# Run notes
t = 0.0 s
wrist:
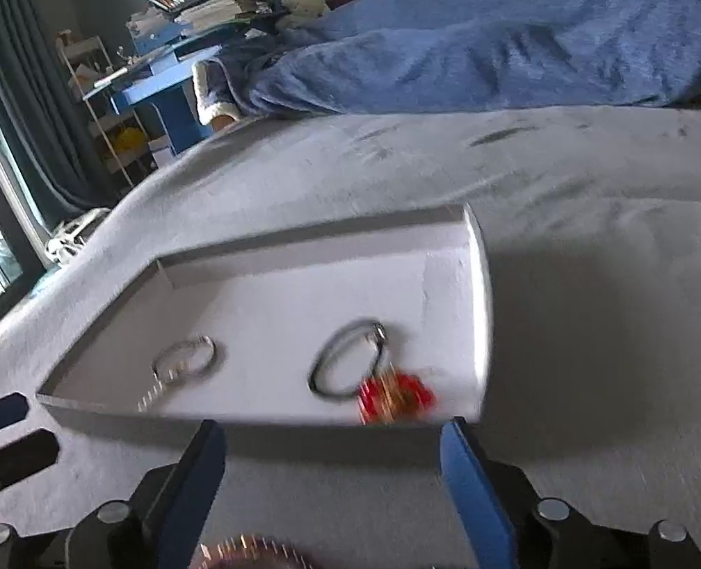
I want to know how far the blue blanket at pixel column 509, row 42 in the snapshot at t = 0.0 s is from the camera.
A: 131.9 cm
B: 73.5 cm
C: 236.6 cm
B: 73.5 cm
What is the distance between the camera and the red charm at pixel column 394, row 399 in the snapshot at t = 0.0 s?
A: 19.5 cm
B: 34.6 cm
A: 19.5 cm
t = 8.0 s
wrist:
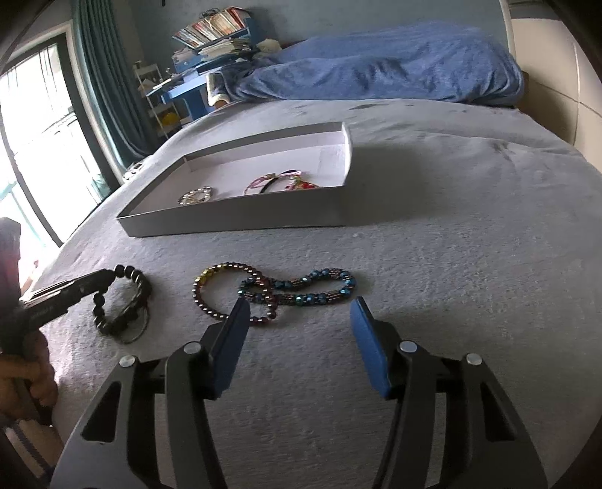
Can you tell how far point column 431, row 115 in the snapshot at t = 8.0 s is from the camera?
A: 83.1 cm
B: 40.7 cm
B: 40.7 cm
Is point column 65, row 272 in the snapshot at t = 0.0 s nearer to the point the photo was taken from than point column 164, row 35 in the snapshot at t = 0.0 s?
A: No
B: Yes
B: Yes
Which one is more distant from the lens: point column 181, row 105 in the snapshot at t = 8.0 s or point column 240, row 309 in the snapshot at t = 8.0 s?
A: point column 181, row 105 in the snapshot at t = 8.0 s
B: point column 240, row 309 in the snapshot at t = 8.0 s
A: point column 181, row 105 in the snapshot at t = 8.0 s
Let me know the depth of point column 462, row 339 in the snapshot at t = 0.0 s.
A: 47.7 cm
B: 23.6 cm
B: 23.6 cm
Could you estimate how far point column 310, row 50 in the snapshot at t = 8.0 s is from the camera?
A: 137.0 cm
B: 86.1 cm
B: 86.1 cm
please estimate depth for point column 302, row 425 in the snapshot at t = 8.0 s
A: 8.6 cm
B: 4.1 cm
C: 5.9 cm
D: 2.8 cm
A: 8.6 cm
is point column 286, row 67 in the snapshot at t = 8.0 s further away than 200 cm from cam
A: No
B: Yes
A: No
